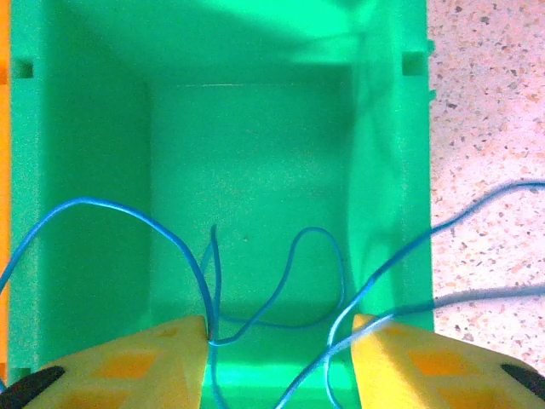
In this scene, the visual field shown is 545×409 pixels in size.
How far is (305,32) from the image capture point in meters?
0.125

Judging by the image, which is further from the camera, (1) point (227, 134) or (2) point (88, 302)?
(1) point (227, 134)

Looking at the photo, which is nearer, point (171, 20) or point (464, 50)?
point (171, 20)

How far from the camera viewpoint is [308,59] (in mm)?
146

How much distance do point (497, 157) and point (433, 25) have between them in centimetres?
7.5

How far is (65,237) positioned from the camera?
0.339ft

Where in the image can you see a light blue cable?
(313, 228)

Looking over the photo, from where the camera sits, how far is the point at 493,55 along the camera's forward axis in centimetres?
16.7

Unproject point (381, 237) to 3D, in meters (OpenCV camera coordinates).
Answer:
(0.036, 0.010, 0.111)

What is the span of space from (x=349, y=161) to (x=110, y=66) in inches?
4.27

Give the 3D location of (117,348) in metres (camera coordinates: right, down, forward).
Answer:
(-0.034, 0.030, 0.071)

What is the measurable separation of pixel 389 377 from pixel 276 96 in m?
0.140

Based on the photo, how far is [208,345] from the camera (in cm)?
9.5

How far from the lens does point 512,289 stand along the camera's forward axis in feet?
0.544

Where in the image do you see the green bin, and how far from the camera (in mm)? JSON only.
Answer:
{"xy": [255, 129], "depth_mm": 170}

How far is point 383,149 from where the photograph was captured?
106 mm

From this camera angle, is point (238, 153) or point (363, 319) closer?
point (363, 319)

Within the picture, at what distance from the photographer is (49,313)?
9.7 cm

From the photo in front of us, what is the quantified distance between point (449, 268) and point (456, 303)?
0.018m
